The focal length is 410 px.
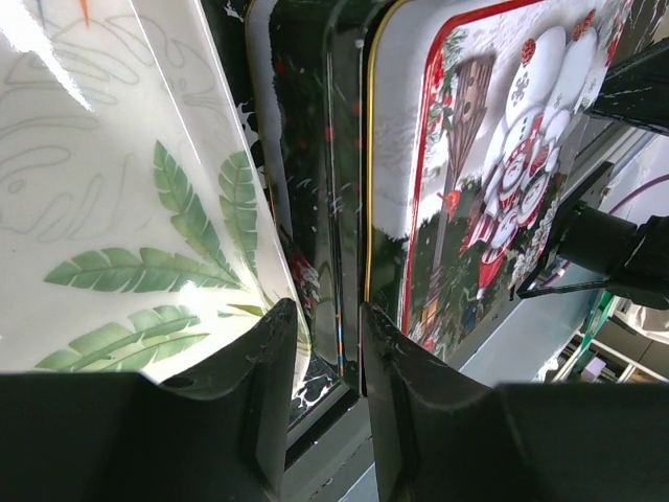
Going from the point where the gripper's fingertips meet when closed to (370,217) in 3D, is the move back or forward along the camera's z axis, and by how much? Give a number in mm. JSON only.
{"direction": "back", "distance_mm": 21}

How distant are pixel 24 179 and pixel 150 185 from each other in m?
0.03

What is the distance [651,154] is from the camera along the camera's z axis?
1.995 feet

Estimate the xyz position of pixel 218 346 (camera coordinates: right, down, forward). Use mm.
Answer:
(-53, 42, 185)

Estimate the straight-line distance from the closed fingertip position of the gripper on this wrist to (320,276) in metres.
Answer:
0.02

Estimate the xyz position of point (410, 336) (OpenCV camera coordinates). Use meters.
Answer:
(0.030, 0.033, 0.166)

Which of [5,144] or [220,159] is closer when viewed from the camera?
[5,144]

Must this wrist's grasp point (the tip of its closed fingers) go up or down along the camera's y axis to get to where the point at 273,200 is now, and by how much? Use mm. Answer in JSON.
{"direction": "up", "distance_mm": 40}

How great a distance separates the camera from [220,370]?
0.08 metres

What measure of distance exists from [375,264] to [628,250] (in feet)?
1.23

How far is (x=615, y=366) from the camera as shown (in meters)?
3.28

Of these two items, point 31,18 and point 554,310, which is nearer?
point 31,18

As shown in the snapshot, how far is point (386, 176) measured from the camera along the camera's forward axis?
118mm

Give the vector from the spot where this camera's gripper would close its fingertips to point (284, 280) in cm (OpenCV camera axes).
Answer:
(-2.0, -0.8, 2.6)

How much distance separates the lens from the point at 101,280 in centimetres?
13.4

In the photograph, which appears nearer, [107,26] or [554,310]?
[107,26]

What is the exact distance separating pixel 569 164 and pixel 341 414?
231mm

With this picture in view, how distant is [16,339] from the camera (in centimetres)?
12.3

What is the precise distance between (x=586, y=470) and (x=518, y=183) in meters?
0.17

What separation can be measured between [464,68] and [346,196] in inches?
1.90

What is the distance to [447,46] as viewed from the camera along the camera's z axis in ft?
0.33

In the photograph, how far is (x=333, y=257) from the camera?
0.488ft

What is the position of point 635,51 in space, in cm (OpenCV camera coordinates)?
(28.5, -19.3, 38.4)

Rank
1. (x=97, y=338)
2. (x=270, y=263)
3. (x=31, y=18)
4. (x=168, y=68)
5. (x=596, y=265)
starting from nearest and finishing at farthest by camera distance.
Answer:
(x=31, y=18), (x=168, y=68), (x=97, y=338), (x=270, y=263), (x=596, y=265)

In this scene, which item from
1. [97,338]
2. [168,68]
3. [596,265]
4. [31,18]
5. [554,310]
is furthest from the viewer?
[554,310]

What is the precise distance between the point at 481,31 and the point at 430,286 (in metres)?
0.09

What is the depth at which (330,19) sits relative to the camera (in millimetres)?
102
